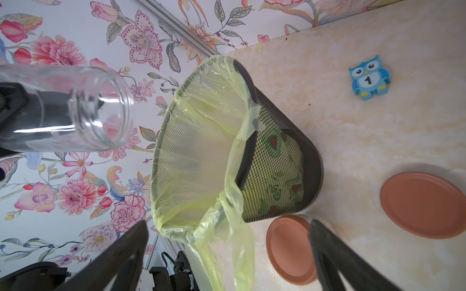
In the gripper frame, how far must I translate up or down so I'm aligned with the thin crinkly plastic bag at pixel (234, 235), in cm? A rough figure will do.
4 down

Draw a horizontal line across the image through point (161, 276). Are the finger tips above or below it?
above

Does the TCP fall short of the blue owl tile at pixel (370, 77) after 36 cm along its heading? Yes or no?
no

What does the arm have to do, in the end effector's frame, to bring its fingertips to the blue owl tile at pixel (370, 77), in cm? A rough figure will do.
26 right, 5 up, 26 forward

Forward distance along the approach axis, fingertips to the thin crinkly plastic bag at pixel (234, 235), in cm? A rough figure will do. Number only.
2

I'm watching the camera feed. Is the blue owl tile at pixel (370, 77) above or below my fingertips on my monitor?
above

